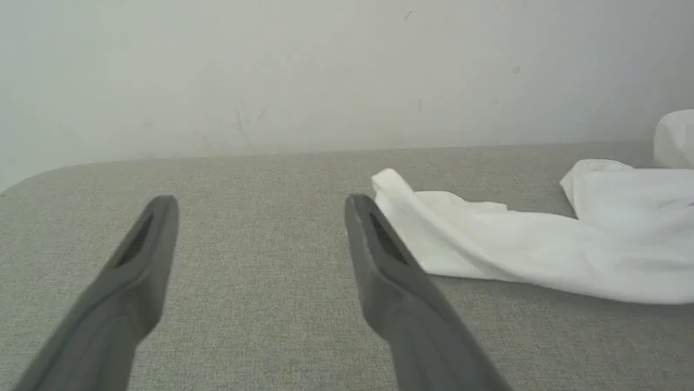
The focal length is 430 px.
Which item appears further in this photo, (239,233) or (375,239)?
(239,233)

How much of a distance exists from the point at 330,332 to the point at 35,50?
1.860ft

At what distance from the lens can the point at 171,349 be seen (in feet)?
0.874

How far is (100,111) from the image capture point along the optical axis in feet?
1.921

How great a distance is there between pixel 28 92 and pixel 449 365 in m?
0.714

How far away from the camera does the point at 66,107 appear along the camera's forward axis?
1.891 feet

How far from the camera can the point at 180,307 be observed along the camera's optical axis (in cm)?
29.2

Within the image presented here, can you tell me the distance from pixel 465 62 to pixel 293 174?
1.014ft

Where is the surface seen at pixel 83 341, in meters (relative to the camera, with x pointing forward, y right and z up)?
(0.062, -0.040, -0.023)

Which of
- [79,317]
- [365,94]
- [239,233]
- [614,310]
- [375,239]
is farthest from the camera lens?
[365,94]

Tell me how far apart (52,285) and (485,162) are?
0.418 meters

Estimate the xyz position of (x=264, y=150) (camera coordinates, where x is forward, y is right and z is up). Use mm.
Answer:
(653, -128, 69)

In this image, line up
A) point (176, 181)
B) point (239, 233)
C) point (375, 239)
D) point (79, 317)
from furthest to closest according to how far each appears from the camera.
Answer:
point (176, 181)
point (239, 233)
point (375, 239)
point (79, 317)

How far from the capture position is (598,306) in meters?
0.304

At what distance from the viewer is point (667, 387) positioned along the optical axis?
0.865ft

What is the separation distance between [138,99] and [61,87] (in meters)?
0.116

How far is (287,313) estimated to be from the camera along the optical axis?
0.291 m

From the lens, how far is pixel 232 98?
0.594m

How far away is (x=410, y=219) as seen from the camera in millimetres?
318

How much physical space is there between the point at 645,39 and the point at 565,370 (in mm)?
525

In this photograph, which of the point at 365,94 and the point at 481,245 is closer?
the point at 481,245

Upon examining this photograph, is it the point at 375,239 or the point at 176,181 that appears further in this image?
the point at 176,181

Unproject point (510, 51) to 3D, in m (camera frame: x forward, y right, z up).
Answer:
(0.592, 0.218, 0.194)
